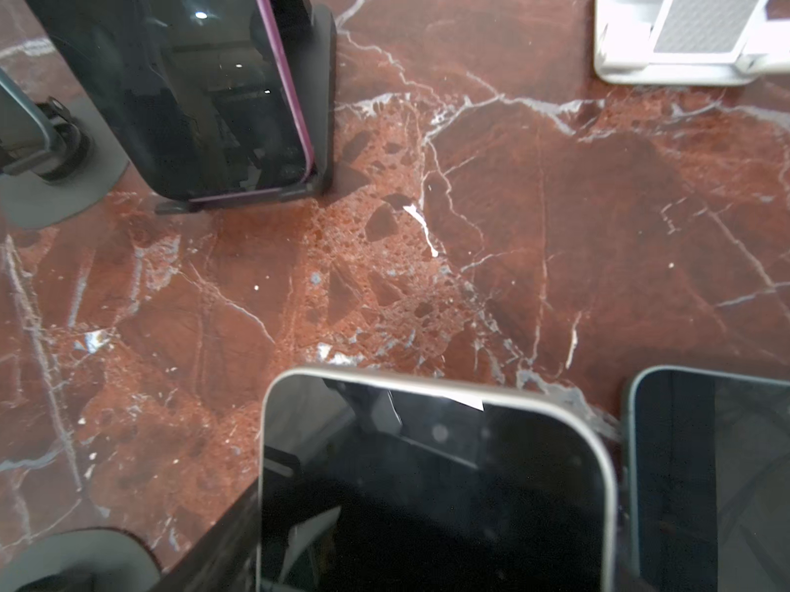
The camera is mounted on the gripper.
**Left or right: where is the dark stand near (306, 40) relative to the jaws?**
left

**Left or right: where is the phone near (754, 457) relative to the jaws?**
right

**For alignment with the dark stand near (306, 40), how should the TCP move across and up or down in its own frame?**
left: 45 mm and up: 123 mm

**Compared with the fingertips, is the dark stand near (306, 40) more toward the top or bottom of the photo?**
top

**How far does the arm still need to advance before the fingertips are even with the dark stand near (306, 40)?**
~160 mm

